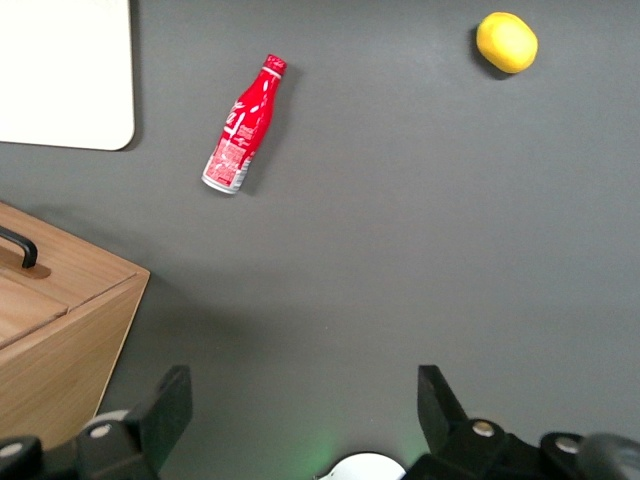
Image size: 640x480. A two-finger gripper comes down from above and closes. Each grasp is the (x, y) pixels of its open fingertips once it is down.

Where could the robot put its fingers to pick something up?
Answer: [[226, 113], [272, 137]]

